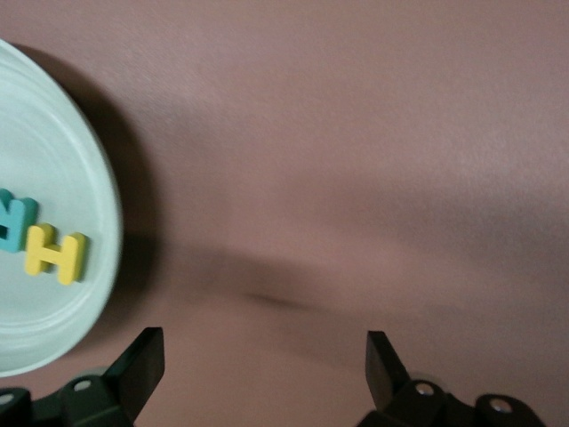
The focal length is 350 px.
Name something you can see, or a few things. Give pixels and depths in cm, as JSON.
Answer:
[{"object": "pale green plate", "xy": [62, 320], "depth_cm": 21.4}]

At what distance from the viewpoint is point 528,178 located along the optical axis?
187 mm

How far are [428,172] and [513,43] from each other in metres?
0.076

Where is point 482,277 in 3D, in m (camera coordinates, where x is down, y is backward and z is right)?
(0.035, -0.200, 0.114)

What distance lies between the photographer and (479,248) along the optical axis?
0.197m

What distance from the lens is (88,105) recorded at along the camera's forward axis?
19.6 centimetres

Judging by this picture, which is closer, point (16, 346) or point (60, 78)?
point (60, 78)

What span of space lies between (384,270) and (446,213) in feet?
0.157

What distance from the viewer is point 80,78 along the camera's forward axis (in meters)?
0.194

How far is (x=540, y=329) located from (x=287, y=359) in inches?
6.03

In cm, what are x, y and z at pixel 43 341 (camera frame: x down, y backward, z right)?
(7.7, -21.2, -15.2)

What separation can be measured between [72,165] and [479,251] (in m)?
0.241

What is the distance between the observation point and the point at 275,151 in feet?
0.637

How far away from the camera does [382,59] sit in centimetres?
18.1

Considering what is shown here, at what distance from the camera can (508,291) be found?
20.0 centimetres

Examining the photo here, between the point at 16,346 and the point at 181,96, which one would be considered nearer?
the point at 181,96

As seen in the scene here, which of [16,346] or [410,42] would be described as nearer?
[410,42]

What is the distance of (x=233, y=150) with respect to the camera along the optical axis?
0.196 metres
